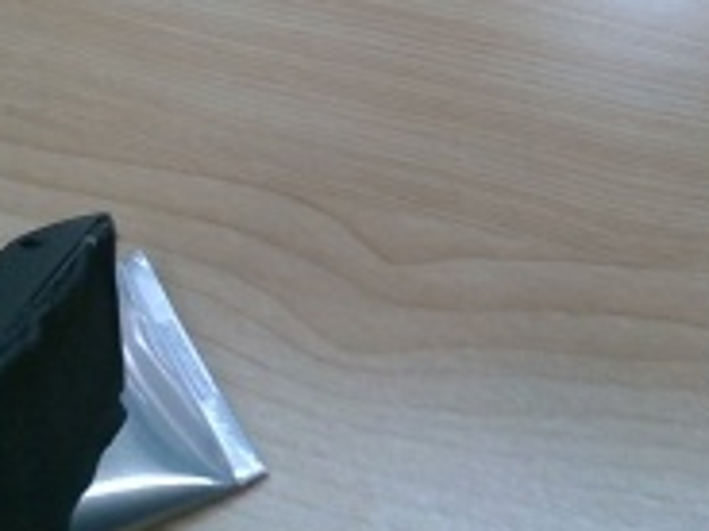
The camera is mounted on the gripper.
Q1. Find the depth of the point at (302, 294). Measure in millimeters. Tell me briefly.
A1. The point at (302, 294) appears at a camera distance of 198 mm.

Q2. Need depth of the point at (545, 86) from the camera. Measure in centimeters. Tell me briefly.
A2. From the lens, the point at (545, 86) is about 22.8 cm away.

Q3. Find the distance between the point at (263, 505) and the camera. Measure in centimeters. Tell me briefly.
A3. The range from the camera to the point at (263, 505) is 17.2 cm.

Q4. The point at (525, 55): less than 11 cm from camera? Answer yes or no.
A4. No.

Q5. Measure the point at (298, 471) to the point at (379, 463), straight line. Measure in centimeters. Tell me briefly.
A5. The straight-line distance between the point at (298, 471) and the point at (379, 463) is 1.7 cm.

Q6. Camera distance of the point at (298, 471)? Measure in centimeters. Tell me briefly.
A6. The depth of the point at (298, 471) is 17.6 cm.

